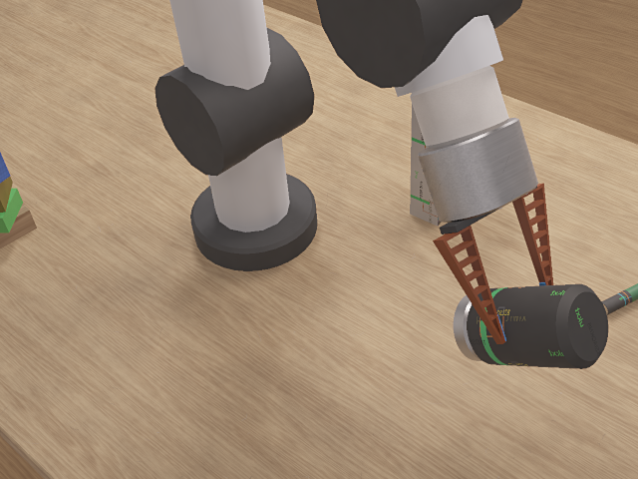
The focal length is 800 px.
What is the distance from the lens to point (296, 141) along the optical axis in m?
1.05

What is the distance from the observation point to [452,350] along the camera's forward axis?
783 millimetres

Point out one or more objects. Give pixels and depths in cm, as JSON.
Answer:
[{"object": "jar", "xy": [536, 327], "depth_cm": 59.7}]

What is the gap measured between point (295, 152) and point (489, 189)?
1.564 ft

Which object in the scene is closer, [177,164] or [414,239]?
[414,239]

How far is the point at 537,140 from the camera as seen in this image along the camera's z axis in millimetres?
1014

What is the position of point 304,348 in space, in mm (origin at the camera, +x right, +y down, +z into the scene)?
(-14, 109, 797)

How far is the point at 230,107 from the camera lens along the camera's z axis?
744 millimetres

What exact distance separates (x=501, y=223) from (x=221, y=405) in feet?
1.25

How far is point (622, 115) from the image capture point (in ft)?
8.25

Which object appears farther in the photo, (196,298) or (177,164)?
(177,164)

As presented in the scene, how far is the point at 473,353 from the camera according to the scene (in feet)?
2.17

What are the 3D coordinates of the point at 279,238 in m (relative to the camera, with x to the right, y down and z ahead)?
(-0.043, -0.002, 0.864)

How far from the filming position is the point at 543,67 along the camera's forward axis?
2741mm

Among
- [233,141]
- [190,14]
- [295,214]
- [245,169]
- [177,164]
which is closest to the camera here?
[190,14]

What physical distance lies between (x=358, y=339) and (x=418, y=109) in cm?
28.2

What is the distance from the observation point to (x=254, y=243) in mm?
860

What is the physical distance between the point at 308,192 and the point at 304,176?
81 mm
